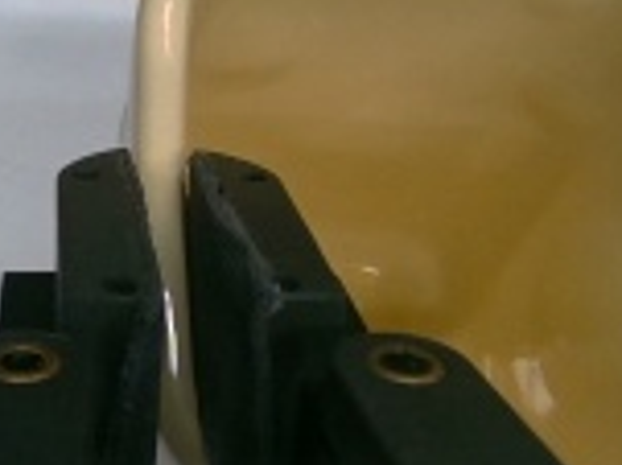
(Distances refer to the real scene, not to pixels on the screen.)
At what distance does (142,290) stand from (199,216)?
2.1cm

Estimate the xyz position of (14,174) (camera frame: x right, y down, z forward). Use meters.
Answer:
(-0.073, -0.014, 0.211)

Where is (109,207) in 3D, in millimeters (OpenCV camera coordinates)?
(-22, -3, 97)

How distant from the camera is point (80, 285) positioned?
8.2 centimetres

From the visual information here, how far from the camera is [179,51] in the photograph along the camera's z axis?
127 millimetres

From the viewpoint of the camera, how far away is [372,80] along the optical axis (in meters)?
0.18

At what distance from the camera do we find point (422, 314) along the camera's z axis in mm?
216

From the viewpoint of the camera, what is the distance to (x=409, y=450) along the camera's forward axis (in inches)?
2.68

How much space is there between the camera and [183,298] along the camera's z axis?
0.11 metres

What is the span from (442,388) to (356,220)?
0.13m

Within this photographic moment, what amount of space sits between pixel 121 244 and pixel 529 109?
0.373ft

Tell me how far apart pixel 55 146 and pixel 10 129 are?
0.040 feet

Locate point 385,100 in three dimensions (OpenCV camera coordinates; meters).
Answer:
(0.013, -0.026, 0.181)

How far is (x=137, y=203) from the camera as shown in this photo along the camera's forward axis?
0.10 meters

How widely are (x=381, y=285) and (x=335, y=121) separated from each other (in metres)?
0.05

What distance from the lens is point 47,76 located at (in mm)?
223

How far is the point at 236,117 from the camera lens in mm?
178
